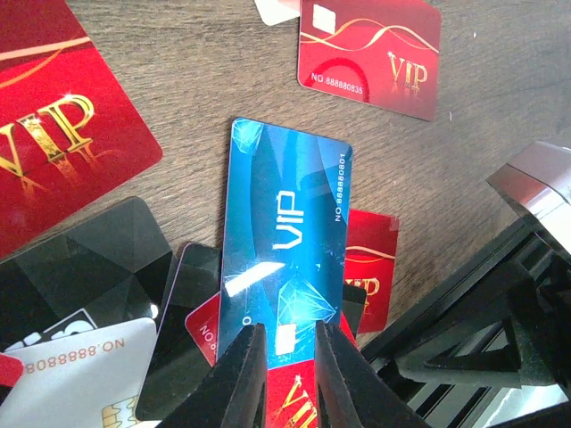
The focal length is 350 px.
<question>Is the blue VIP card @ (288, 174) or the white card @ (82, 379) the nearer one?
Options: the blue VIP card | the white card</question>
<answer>the white card</answer>
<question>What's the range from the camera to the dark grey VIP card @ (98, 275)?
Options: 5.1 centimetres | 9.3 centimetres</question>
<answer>9.3 centimetres</answer>
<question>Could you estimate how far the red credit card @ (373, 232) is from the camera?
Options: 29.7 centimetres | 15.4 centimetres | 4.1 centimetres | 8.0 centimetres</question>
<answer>15.4 centimetres</answer>
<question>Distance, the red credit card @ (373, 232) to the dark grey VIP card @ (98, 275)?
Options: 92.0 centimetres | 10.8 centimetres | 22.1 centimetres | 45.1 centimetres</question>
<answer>10.8 centimetres</answer>
